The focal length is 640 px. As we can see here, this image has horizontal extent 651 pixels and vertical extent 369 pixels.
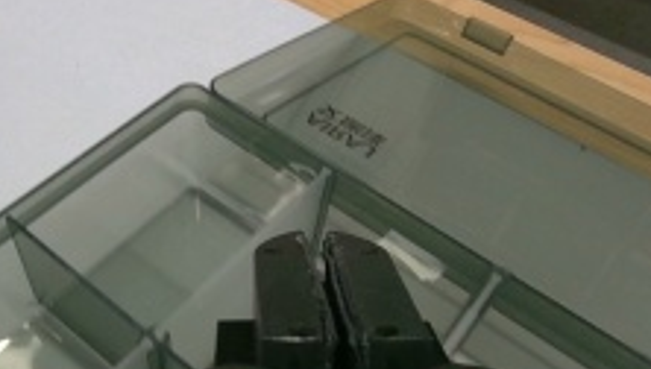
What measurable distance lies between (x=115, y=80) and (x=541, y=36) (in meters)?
0.205

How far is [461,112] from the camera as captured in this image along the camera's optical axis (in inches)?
9.77

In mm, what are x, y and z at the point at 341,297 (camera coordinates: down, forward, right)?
(16, 88, 2)

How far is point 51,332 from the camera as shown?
0.532 ft

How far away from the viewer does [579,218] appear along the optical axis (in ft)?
0.731

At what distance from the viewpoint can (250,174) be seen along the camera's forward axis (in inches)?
8.29

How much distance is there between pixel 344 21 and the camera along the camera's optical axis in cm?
25.3

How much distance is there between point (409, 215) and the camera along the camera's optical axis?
6.27 inches

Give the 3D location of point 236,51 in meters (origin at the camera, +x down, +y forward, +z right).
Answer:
(-0.052, 0.255, -0.036)

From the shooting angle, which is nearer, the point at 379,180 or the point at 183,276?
the point at 183,276

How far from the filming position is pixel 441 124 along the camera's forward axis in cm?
24.2

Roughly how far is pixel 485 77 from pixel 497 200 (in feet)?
0.208

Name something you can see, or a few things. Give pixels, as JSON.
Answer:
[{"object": "clear compartment box", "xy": [80, 338]}]

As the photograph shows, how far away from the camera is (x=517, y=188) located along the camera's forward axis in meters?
0.227

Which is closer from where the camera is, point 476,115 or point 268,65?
point 268,65

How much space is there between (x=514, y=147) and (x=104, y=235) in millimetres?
148

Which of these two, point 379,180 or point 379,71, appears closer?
point 379,180
